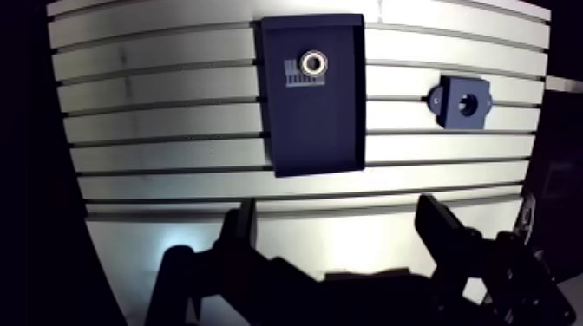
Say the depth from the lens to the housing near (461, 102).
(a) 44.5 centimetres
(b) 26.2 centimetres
(a)
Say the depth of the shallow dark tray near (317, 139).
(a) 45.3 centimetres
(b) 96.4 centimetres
(a)
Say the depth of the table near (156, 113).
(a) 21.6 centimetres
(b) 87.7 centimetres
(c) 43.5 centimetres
(c)
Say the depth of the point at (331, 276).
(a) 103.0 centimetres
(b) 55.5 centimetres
(b)
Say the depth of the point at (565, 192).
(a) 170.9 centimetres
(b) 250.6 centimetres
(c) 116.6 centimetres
(a)
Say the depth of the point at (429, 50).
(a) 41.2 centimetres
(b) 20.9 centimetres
(a)
